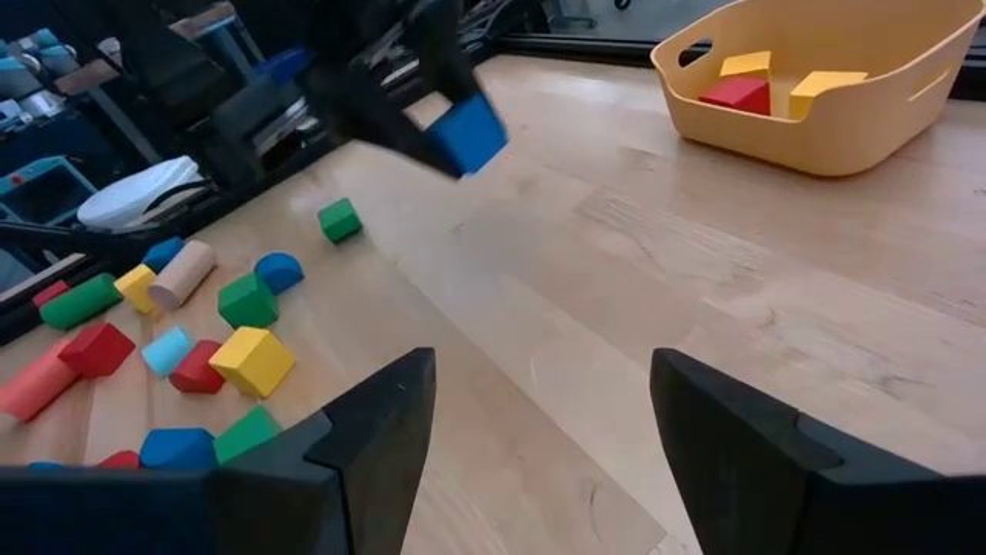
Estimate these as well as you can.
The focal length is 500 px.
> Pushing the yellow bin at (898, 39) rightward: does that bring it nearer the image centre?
no
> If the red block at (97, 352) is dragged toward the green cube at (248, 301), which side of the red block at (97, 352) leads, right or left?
right
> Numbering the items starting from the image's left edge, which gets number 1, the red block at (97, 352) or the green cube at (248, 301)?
the red block
